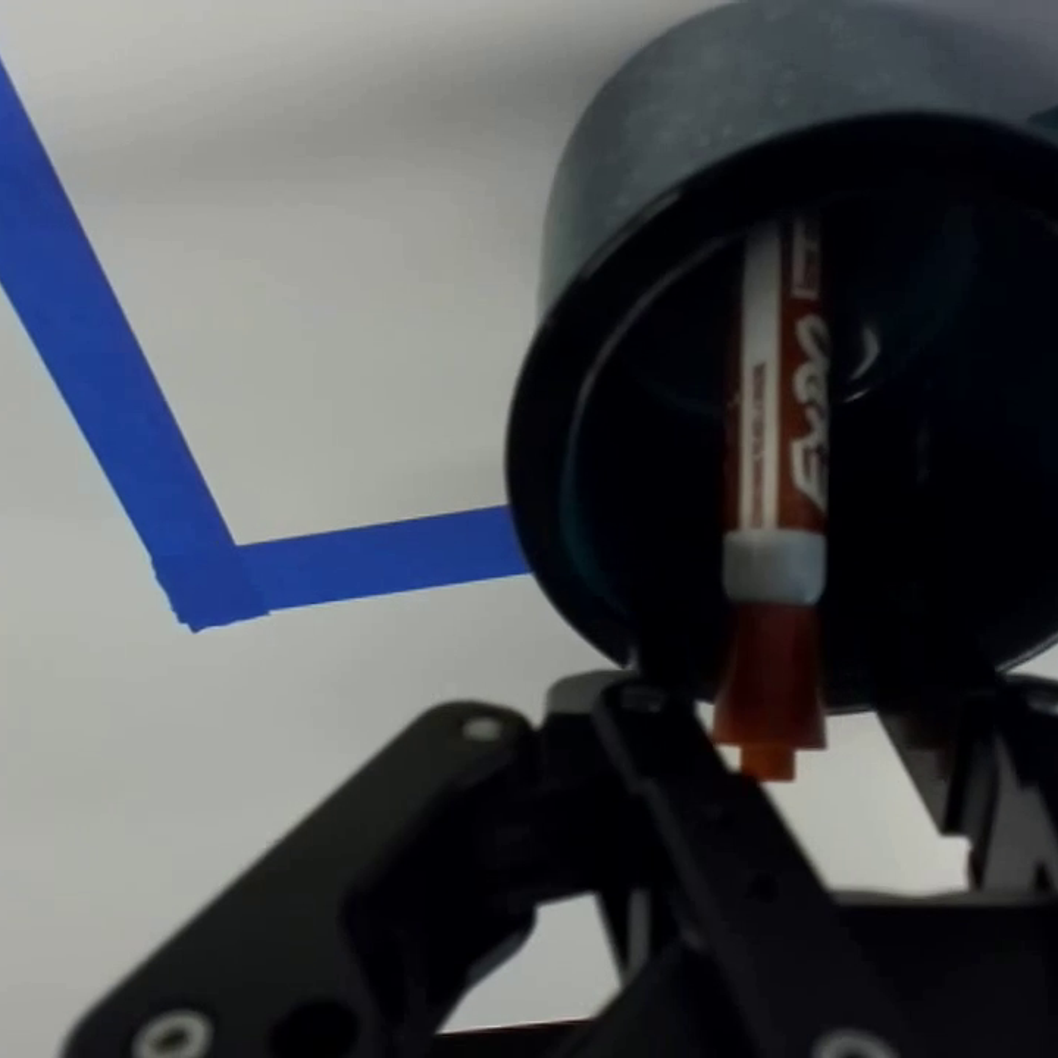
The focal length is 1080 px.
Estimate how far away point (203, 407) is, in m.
0.26
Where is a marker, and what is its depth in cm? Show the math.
Pixel: (773, 413)
Opposite edges: (727, 499), (827, 500)
Apparent size = √((827 - 727)² + (500 - 499)²) = 100 px
Actual size ≈ 1.6 cm
Depth = focal length × actual size / apparent size = 1080 × 1.6 / 100 = 17.3 cm
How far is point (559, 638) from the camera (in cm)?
31.0
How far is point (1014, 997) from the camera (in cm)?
8.5
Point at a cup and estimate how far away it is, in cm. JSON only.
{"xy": [710, 149], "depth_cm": 13.8}
